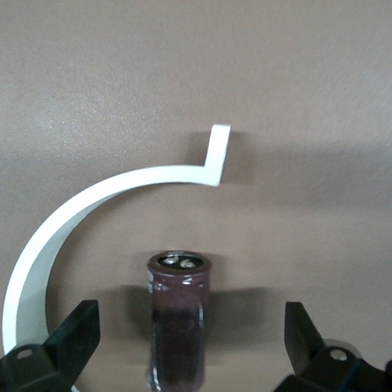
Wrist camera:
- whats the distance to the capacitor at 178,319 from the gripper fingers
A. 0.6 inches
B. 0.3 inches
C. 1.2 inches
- C
